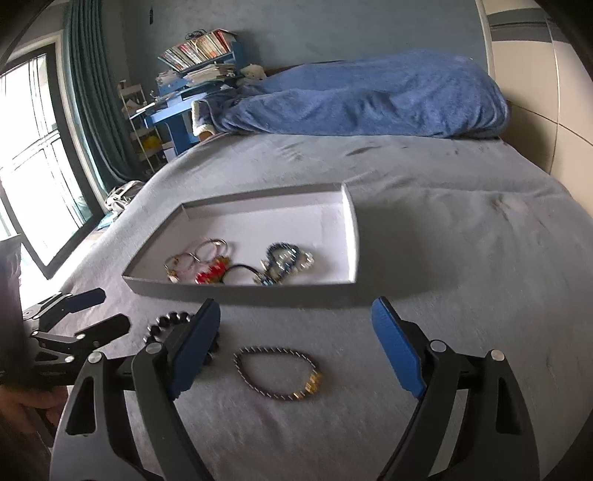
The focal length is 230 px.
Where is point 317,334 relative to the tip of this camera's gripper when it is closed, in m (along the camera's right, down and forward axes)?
(0.020, 0.044, 0.058)

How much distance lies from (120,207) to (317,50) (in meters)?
1.769

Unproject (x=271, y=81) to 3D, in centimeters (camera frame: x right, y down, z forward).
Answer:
(-12.1, -87.8, 101.6)

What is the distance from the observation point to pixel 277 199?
352 millimetres

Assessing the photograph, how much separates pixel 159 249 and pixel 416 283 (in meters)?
0.356

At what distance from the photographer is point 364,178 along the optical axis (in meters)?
0.412

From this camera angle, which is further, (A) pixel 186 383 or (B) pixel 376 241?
(B) pixel 376 241

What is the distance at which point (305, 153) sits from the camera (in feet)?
1.891

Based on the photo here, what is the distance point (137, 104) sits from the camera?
1.458m

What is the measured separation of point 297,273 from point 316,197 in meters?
0.142

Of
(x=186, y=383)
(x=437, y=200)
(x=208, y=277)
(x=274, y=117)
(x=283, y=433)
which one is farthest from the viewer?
(x=274, y=117)

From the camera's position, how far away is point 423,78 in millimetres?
621

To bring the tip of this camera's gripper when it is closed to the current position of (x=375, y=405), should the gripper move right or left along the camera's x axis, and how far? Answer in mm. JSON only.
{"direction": "right", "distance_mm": 59}

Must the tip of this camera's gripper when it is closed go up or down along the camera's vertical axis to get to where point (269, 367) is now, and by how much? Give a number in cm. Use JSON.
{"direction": "down", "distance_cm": 6.8}

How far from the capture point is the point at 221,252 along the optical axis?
302 mm

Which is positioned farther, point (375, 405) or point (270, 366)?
point (270, 366)

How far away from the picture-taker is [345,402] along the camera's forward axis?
13.5 centimetres

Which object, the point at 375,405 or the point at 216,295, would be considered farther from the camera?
the point at 216,295

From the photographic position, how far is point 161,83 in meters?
1.297

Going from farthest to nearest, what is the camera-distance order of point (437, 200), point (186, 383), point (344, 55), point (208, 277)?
1. point (344, 55)
2. point (437, 200)
3. point (208, 277)
4. point (186, 383)

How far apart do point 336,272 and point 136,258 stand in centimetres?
27.4

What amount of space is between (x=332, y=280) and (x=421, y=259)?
10.8 centimetres

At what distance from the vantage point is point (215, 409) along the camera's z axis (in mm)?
140

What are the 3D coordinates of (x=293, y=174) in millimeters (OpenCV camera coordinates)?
(-1, -146, 475)

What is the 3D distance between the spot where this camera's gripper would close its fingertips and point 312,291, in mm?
64

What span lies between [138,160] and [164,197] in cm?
170.2

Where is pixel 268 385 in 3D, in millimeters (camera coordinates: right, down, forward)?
(-20, 114, 157)
